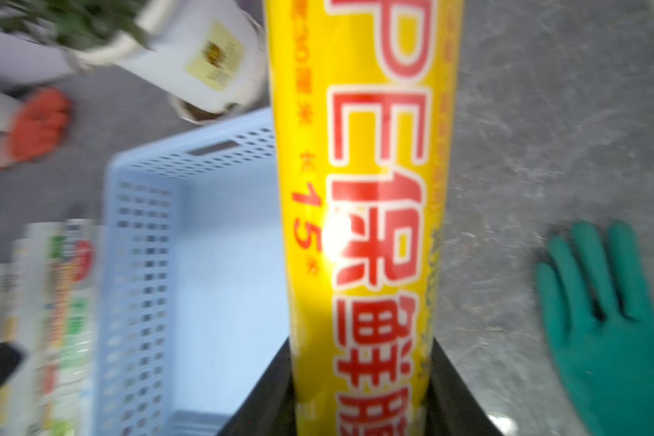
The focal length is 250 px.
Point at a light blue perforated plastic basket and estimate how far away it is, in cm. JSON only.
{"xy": [193, 312], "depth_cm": 32.9}
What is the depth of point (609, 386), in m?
0.192
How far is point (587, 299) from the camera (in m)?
0.210
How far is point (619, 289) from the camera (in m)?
0.204
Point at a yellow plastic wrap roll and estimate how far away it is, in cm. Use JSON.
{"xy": [364, 45], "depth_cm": 4.6}
